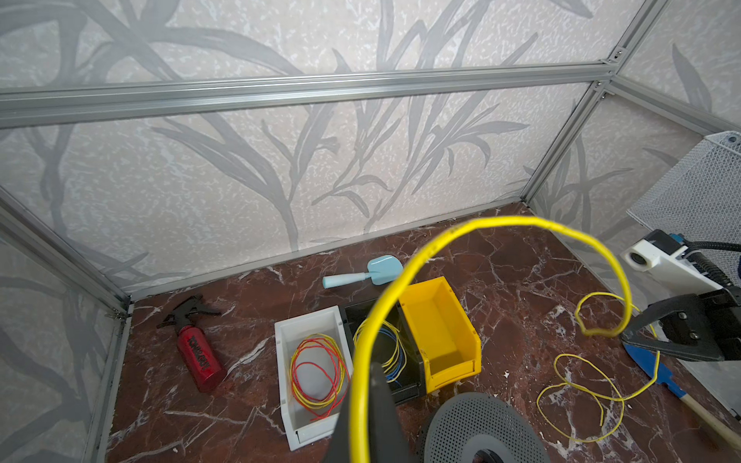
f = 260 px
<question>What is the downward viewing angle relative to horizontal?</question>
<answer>48°</answer>
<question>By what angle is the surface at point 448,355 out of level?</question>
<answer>0°</answer>
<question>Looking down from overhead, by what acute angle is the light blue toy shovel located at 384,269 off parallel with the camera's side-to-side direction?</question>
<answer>22°</answer>
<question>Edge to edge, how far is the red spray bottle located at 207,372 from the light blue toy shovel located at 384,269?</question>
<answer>0.220 m</answer>
